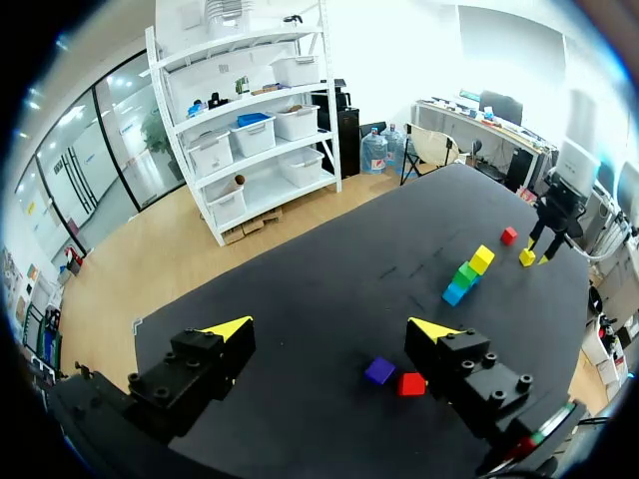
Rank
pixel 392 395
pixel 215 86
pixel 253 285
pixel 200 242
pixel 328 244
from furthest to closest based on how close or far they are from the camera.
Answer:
pixel 200 242 → pixel 215 86 → pixel 328 244 → pixel 253 285 → pixel 392 395

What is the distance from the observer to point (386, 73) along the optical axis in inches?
69.65

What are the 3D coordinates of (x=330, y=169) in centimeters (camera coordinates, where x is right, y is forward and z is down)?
(1.7, 184.5, -68.6)

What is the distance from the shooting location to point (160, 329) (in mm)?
294

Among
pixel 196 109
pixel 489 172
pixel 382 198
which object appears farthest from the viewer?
pixel 489 172

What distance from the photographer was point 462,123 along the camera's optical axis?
2.140 meters

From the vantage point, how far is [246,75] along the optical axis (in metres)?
1.157

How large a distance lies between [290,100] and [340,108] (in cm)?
46.0

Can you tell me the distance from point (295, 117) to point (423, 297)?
4.575 ft

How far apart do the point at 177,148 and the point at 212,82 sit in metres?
0.677

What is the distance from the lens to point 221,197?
129.2cm

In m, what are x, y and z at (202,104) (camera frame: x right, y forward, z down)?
(-0.859, 0.994, -0.946)

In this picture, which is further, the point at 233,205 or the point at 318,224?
the point at 318,224

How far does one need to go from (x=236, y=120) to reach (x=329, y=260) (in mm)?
1573

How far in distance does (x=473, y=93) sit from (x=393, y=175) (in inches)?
69.62

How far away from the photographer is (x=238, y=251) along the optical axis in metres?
1.454

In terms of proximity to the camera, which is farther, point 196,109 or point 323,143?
point 323,143

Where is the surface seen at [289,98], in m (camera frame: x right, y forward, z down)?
(-0.348, 1.488, -1.268)

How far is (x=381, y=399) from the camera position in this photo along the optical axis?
219 millimetres

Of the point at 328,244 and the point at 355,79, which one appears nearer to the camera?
the point at 328,244

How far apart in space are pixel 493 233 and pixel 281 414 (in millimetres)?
582

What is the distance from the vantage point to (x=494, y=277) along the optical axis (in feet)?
1.073

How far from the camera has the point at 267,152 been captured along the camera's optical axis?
1.283 m
